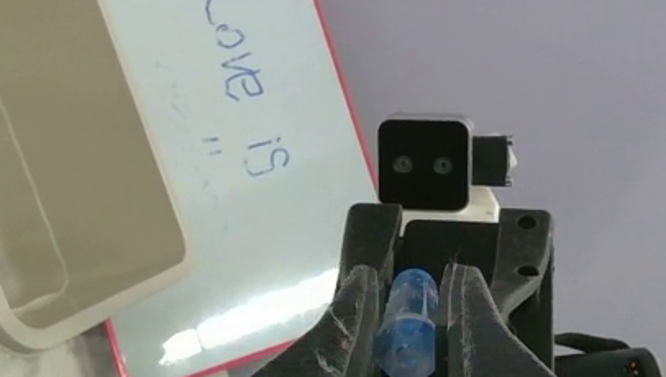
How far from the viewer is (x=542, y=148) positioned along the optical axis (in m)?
0.804

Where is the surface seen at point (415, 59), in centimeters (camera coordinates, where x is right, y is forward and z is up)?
(10.1, 85.3, 15.5)

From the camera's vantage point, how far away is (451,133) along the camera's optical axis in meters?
0.309

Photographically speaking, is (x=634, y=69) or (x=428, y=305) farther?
(x=634, y=69)

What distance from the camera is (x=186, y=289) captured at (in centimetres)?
68.5

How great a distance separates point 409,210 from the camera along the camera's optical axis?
1.044ft

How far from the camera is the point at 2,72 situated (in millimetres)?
599

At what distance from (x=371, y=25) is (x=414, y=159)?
58.8 centimetres

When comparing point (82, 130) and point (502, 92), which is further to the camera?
point (502, 92)

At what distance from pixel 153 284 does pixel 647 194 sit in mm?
541

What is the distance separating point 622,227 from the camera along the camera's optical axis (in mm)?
774

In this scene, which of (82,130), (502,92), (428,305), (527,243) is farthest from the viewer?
(502,92)

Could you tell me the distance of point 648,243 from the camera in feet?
2.507

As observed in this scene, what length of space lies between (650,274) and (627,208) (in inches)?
3.12

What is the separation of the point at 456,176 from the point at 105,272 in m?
0.364

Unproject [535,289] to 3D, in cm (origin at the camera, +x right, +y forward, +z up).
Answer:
(7.0, 23.9, -3.5)

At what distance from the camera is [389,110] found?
865 millimetres

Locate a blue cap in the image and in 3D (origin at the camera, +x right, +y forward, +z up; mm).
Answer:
(409,336), at (12, 106, -22)
